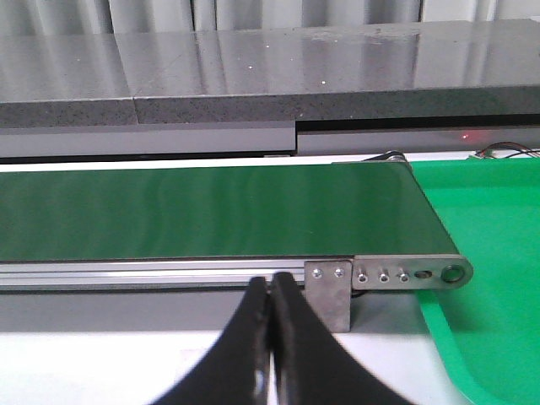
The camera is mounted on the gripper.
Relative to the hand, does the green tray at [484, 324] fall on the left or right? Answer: right
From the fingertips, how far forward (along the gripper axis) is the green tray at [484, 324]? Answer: 166 millimetres
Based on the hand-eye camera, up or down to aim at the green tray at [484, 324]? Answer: down
